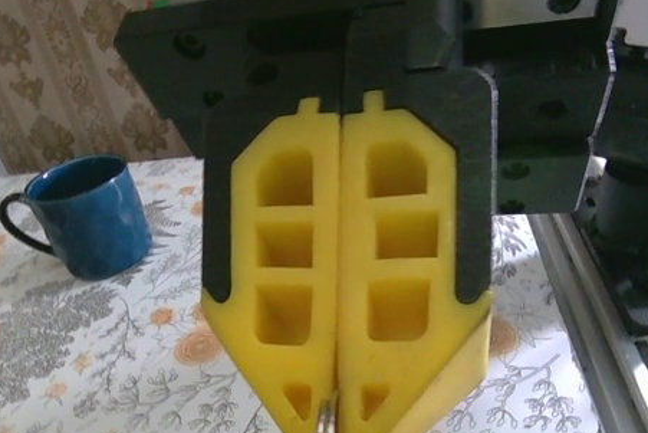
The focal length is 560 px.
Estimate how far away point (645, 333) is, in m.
0.350
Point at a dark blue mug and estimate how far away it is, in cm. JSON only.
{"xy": [85, 202], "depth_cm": 45.2}
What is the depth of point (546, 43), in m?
0.118
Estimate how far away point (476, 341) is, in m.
0.092
